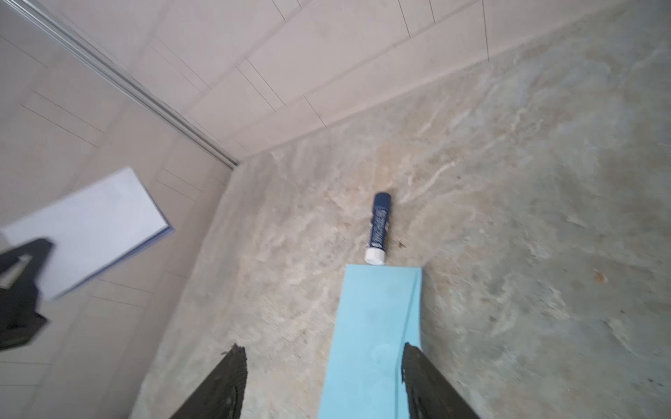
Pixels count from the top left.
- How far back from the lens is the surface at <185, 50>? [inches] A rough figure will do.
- 20 in
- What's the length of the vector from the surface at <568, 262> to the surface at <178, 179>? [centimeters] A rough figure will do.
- 84 cm
